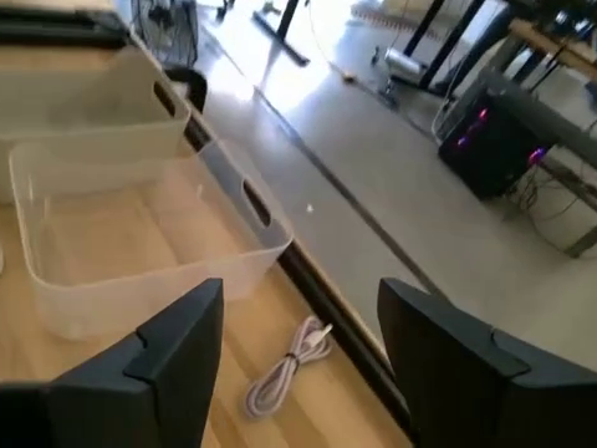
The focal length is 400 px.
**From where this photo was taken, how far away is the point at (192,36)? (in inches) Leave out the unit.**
86.3

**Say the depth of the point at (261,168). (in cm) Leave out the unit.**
199.3

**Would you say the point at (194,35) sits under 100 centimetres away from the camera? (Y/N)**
N

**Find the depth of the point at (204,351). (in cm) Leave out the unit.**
8.3

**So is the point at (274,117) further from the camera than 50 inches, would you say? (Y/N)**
Y

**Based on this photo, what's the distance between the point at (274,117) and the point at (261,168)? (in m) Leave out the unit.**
0.513

